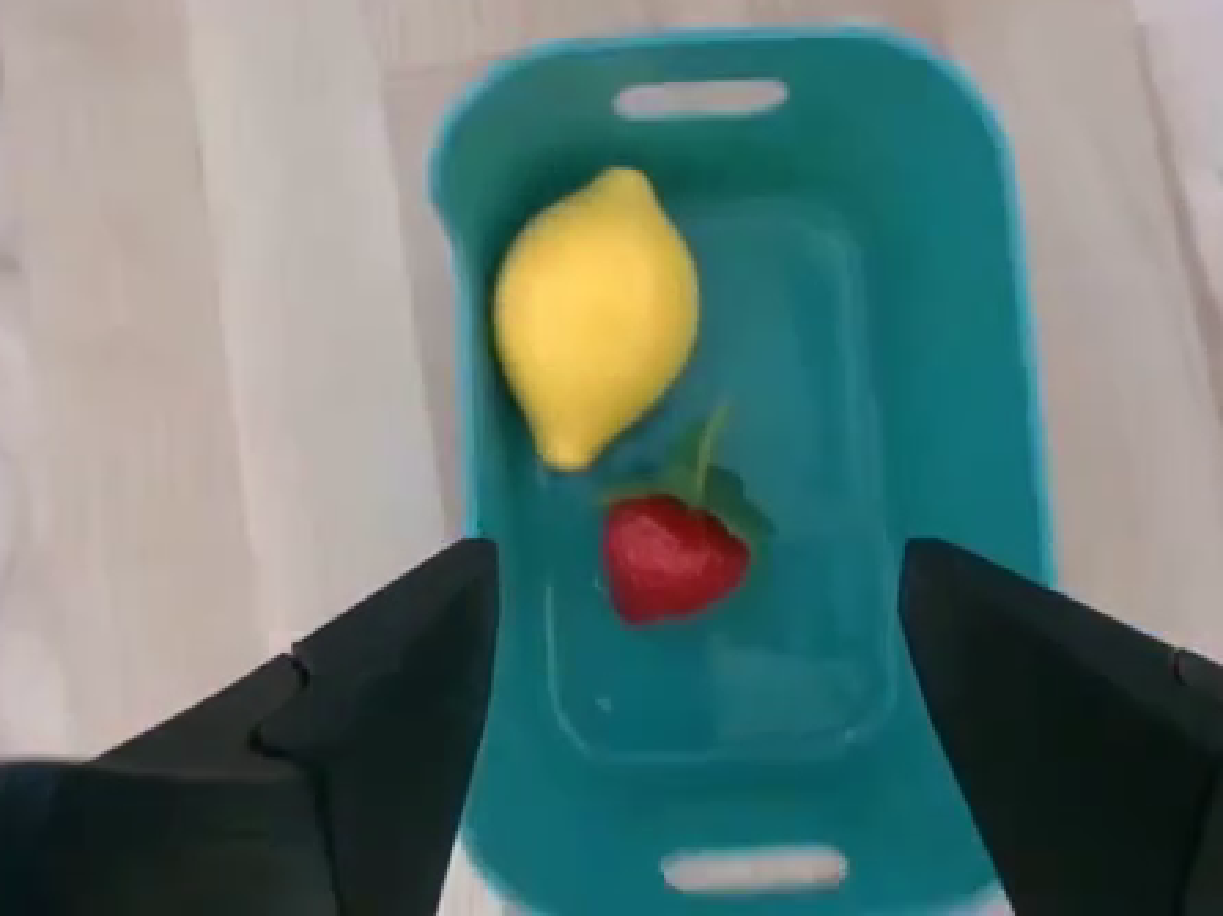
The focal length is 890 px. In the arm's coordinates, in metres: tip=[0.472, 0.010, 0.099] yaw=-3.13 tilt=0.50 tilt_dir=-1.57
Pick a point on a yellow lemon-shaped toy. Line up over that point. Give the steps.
Yellow lemon-shaped toy: pixel (599, 281)
Going straight down, the gripper lands at: (678, 578)
Error right in the image ≈ -0.015 m
Error up in the image ≈ 0.058 m
Image right, in the arm's axes = (cos(yaw), sin(yaw)) = (cos(-3.13), sin(-3.13)) = (-1.000, -0.012)
Image up, in the arm's axes = (-sin(yaw), cos(yaw)) = (0.012, -1.000)
Move = error right · image right + error up · image up = -0.015 · (-1.000, -0.012) + 0.058 · (0.012, -1.000) = (0.016, -0.058) m
Target = tip + move = (0.472, 0.010) + (0.016, -0.058) = (0.488, -0.048) m
Distance to move = √(0.016² + (-0.058)²) = 0.060 m
Lined up to begin with (within 0.02 m)? 0.060 ≥ 0.02, so no
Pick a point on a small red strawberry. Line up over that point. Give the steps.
Small red strawberry: pixel (684, 530)
Going straight down, the gripper lands at: (678, 578)
Error right in the image ≈ 0.002 m
Error up in the image ≈ 0.010 m
Image right, in the arm's axes = (cos(yaw), sin(yaw)) = (cos(-3.13), sin(-3.13)) = (-1.000, -0.012)
Image up, in the arm's axes = (-sin(yaw), cos(yaw)) = (0.012, -1.000)
Move = error right · image right + error up · image up = 0.002 · (-1.000, -0.012) + 0.010 · (0.012, -1.000) = (-0.002, -0.010) m
Target = tip + move = (0.472, 0.010) + (-0.002, -0.010) = (0.470, 0.000) m
Distance to move = √((-0.002)² + (-0.010)²) = 0.010 m
Lined up to begin with (within 0.02 m)? 0.010 < 0.02, so yes
